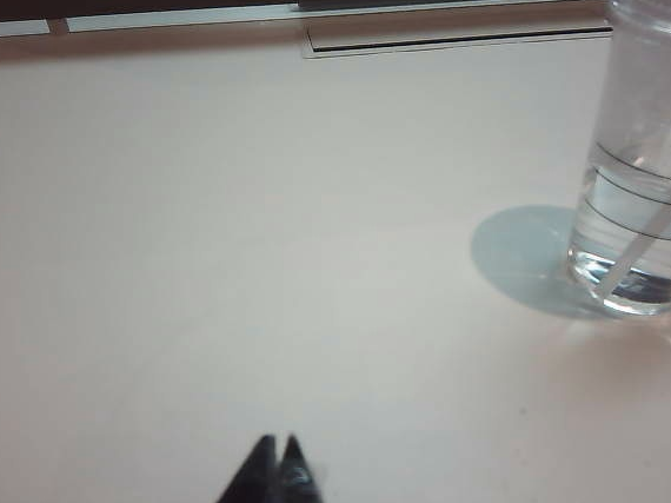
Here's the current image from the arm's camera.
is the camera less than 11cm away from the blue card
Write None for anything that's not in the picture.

None

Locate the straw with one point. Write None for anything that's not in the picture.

x=651, y=236

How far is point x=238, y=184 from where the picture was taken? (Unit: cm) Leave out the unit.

39.5

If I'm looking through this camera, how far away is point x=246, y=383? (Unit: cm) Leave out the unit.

25.5

